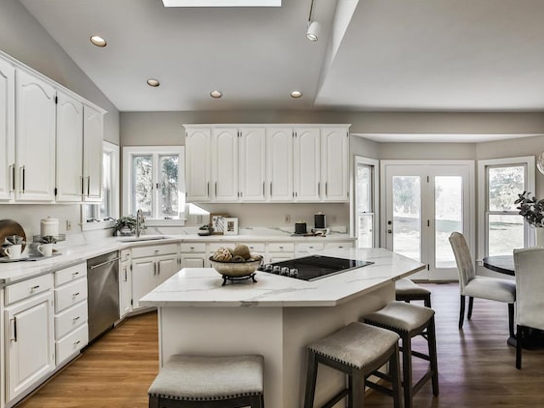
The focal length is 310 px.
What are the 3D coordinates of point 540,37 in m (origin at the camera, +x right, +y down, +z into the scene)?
(2.22, -1.38, 2.59)

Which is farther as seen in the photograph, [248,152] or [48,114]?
[248,152]

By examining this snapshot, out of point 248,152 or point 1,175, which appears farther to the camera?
point 248,152

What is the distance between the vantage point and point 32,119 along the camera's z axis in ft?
8.52

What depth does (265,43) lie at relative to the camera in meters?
3.37

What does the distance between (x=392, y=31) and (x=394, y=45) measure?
0.24m

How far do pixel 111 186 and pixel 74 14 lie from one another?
2.17 metres

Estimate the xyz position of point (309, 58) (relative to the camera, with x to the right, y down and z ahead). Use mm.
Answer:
(431, -1657, 3574)

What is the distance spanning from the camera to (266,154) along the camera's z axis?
14.1 feet

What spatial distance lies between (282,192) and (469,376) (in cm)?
276

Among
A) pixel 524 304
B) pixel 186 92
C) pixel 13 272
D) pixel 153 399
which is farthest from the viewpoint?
pixel 186 92

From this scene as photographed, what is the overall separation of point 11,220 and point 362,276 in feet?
9.58

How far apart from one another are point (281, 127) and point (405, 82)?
1.59 meters

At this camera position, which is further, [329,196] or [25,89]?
[329,196]

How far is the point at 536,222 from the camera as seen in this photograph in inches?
119

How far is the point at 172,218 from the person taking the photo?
469 cm

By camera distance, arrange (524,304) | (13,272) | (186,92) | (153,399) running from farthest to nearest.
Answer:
(186,92) > (524,304) > (13,272) > (153,399)

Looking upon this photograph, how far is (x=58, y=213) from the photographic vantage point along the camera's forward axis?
333cm

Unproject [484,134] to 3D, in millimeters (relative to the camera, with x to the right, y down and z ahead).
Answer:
(3099, -1006, 4565)

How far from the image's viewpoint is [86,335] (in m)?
2.86

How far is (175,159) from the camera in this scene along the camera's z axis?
4733mm

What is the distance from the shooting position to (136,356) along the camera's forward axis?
2.82 metres

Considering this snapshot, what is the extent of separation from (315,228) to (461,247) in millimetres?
1779
